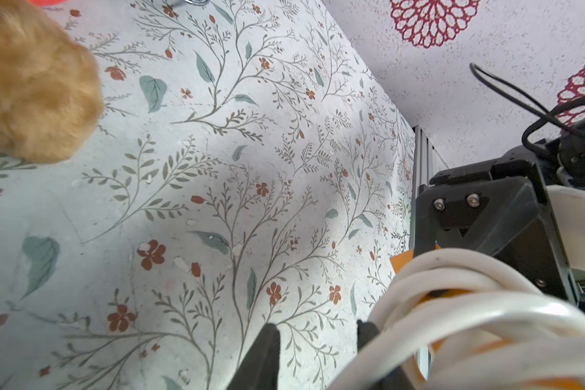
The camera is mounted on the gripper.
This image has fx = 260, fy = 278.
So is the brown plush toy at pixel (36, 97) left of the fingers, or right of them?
Left.

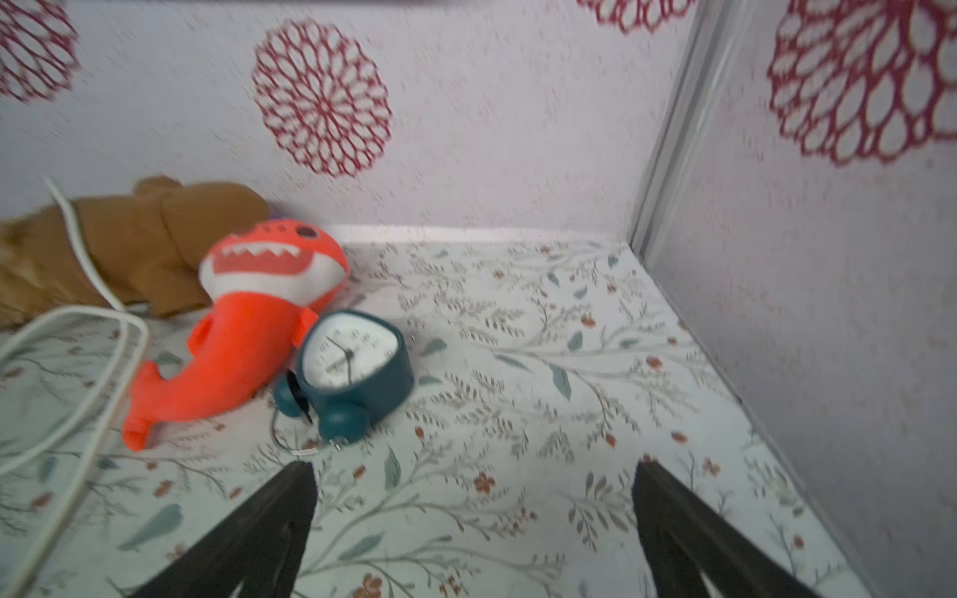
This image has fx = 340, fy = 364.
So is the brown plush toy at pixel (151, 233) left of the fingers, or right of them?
Left.

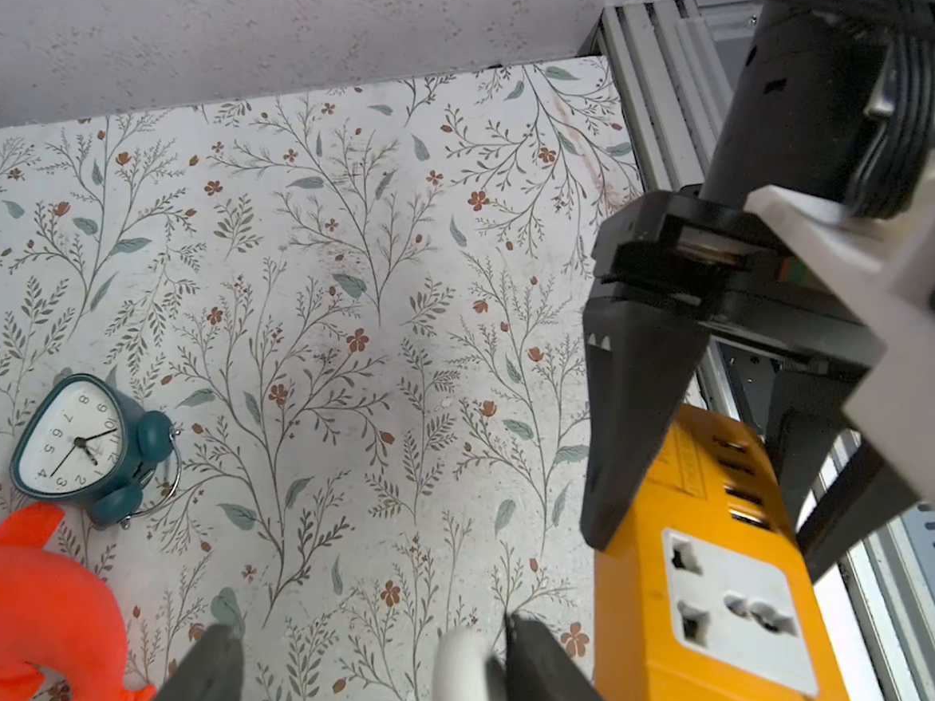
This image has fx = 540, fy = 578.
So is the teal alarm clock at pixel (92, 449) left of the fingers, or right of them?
Left.

